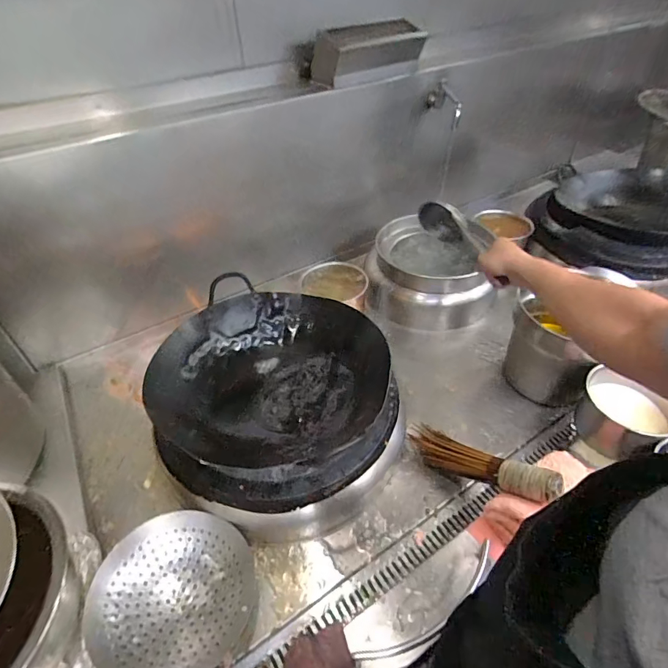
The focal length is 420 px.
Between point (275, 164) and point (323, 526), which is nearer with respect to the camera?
point (323, 526)

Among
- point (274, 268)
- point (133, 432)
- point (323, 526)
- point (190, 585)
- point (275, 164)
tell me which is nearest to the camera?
point (190, 585)

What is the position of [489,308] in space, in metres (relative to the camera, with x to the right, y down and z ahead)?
(0.389, -0.065, 1.050)

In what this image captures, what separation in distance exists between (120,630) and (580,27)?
1889 mm

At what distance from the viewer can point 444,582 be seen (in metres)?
0.597

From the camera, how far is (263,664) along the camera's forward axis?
60.0 cm

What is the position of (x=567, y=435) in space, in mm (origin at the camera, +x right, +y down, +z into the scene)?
(461, 199, 827)

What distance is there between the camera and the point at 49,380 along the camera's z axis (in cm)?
92.7

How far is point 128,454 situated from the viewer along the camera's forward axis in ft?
2.761

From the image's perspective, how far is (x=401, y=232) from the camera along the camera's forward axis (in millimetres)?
1185

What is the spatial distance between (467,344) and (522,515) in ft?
1.609

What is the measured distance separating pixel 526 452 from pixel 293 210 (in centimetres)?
86.0

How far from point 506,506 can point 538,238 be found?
0.802 m

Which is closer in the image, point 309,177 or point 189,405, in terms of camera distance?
point 189,405

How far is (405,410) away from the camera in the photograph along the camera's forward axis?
86.7cm

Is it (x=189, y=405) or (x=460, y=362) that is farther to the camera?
(x=460, y=362)

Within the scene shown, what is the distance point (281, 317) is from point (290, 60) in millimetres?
601

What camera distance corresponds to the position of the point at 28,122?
31.36 inches

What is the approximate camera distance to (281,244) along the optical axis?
4.026 feet

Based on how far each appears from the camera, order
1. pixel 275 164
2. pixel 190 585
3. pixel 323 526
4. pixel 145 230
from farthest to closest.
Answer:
1. pixel 275 164
2. pixel 145 230
3. pixel 323 526
4. pixel 190 585

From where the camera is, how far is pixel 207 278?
110.2cm

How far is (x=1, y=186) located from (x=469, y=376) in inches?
39.16

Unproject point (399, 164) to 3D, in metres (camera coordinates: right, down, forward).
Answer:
(0.212, -0.548, 1.356)
